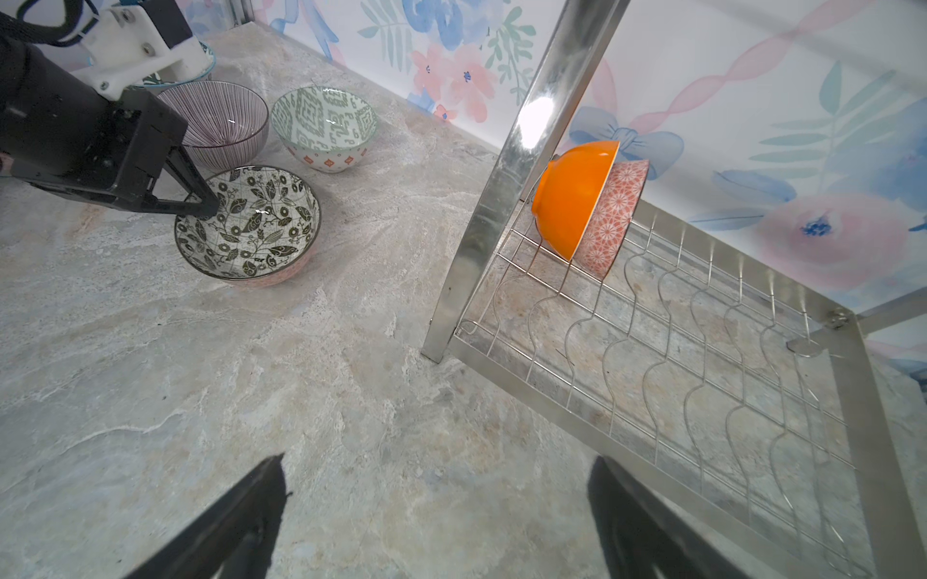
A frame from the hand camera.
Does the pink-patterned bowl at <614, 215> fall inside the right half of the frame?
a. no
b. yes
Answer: b.
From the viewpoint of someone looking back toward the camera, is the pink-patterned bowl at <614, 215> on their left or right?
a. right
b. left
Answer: b.
